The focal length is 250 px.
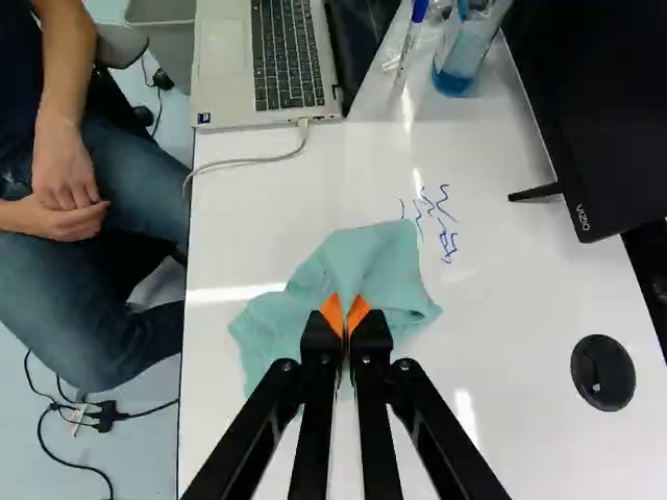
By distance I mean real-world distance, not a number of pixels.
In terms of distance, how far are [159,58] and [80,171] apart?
1.129 m

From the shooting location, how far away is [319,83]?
38.0 cm

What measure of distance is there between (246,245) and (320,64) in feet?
1.030

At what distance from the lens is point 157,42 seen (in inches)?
41.47

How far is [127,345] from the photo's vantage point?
514mm

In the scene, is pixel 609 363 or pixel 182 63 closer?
pixel 609 363

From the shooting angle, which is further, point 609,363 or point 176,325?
point 176,325

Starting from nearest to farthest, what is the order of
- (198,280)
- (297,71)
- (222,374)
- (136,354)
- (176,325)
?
1. (222,374)
2. (198,280)
3. (297,71)
4. (136,354)
5. (176,325)

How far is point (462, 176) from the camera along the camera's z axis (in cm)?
36.5

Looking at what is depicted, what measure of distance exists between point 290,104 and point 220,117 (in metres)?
0.103

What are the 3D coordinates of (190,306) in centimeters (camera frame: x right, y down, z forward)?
(-18.5, 5.7, 30.0)

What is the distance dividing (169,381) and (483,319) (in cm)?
116.0

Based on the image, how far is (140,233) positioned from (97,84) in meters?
0.370

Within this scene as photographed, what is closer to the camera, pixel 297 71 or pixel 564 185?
pixel 564 185

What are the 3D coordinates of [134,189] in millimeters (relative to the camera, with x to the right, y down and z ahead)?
(-425, -145, 503)

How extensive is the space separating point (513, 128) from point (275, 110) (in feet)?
1.219

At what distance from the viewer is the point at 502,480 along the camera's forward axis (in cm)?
26.3

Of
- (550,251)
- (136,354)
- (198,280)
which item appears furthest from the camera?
(136,354)

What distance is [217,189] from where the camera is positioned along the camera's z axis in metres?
0.344

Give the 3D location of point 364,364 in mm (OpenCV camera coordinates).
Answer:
(11, 53, 126)

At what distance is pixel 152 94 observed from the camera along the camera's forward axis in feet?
4.340

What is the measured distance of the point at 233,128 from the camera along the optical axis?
1.209 feet

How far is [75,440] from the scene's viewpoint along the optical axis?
90.6 cm
